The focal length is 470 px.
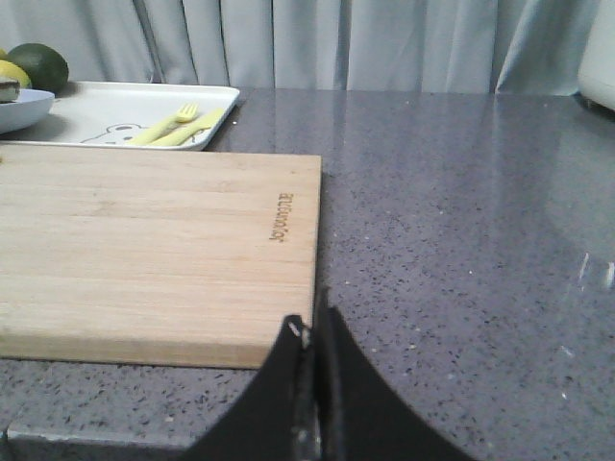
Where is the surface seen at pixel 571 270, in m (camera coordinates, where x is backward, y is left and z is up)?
(-0.292, -0.163, -0.031)

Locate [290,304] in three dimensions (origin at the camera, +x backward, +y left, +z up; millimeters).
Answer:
(-229, 7, -41)

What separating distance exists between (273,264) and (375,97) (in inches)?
19.86

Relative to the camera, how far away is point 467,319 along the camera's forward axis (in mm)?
248

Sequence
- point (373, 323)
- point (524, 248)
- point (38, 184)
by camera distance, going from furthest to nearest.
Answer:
point (38, 184) > point (524, 248) > point (373, 323)

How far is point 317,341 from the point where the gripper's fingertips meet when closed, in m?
0.021

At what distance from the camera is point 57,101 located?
62.4 cm

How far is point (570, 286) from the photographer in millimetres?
277

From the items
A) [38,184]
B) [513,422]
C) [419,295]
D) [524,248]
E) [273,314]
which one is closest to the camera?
[513,422]

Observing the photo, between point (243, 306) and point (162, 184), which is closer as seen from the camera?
point (243, 306)

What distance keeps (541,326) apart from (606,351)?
30 mm

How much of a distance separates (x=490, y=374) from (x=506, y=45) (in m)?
0.625

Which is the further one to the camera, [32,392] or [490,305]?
[490,305]

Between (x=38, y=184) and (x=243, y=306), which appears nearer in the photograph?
(x=243, y=306)

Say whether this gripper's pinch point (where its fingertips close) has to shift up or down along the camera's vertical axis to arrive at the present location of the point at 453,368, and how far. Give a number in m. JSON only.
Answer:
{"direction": "down", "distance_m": 0.036}

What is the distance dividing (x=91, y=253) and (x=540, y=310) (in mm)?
248

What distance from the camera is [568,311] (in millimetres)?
255

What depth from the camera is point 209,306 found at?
0.227 meters

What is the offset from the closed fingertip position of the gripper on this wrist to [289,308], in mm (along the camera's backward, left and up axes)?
(-110, 10, -11)

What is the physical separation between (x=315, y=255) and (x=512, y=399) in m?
0.121

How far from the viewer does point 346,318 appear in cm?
24.6

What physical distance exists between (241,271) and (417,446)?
19.7cm

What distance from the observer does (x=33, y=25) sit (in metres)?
0.723

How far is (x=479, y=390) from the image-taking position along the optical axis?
0.675 ft

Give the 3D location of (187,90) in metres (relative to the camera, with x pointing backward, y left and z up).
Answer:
(-0.670, 0.165, 0.181)

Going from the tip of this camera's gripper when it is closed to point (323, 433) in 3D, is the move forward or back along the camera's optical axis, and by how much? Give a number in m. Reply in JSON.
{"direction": "back", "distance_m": 0.027}

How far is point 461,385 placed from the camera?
208 mm
